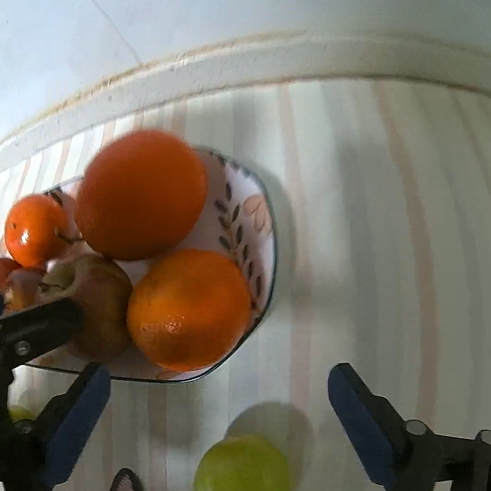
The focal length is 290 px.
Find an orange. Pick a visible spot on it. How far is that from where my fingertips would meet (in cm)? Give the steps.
Where the fingertips would meet: pixel (219, 366), depth ≈ 12.9 cm
Orange: pixel (189, 310), depth ≈ 12.9 cm
Forward = object depth - fingertip depth = 12.9 - 12.9 = 0.0 cm
Right of the fingertips ≈ -1.3 cm
Down from the fingertips ≈ -2.5 cm
Distance = sqrt(forward^2 + right^2 + down^2) = sqrt(0.0^2 + (-1.3)^2 + (-2.5)^2) = 2.8 cm
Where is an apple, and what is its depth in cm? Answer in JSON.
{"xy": [91, 280], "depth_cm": 14.6}
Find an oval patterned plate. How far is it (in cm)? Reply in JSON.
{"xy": [234, 224], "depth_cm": 18.5}
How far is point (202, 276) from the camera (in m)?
0.13
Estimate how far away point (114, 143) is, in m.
0.14
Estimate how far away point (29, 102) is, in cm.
22.4
